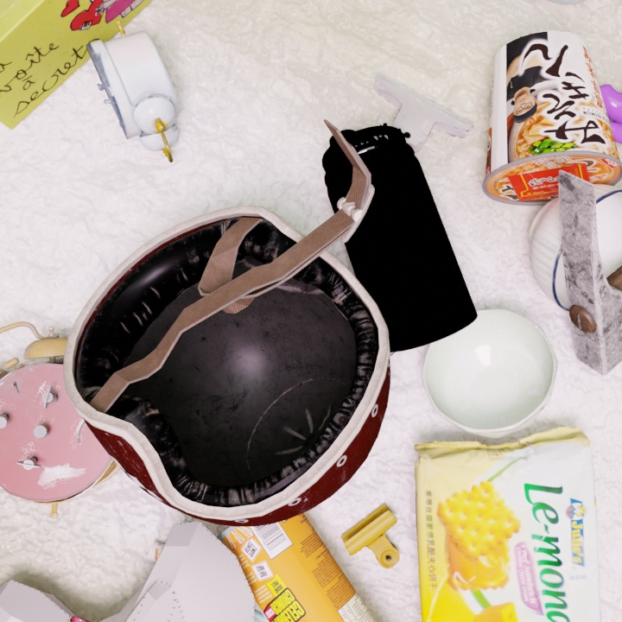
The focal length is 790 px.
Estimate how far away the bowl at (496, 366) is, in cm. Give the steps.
Edge pixels: (421, 373), (556, 373)
Actual size parallel to the image plane ≈ 12.0 cm
Apparent size = 556 − 421 = 135 px
Depth = focal length × actual size / apparent size = 790 × 12.0 / 135 = 70.2 cm
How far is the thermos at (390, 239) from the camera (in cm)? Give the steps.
Edge pixels: (353, 129), (434, 342)
Actual size parallel to the image plane ≈ 19.6 cm
Apparent size = √((434 − 353)² + (342 − 129)²) = 228 px
Depth = focal length × actual size / apparent size = 790 × 19.6 / 228 = 67.9 cm
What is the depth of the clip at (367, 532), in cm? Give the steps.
Edge pixels: (385, 504), (385, 568)
Actual size parallel to the image plane ≈ 5.7 cm
Apparent size = 568 − 504 = 64 px
Depth = focal length × actual size / apparent size = 790 × 5.7 / 64 = 70.4 cm
